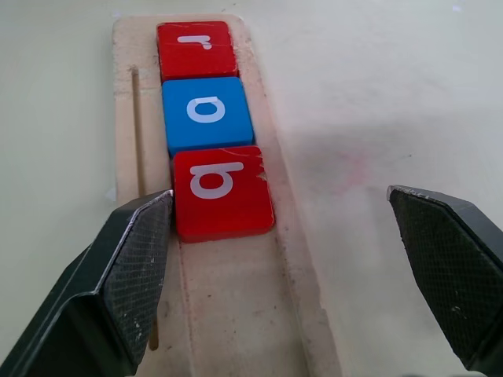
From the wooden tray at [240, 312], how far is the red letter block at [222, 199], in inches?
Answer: Looks like 1.4 inches.
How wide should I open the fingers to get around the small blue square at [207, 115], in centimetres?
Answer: Best guess: 3.1 centimetres.
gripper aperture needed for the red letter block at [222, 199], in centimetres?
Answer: Close to 3.0 centimetres.
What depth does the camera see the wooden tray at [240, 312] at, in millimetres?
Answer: It's roughly 91 millimetres from the lens.
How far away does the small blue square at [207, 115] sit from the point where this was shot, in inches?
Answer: Approximately 4.6 inches.
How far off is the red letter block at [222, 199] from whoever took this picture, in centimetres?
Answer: 10.0 centimetres.
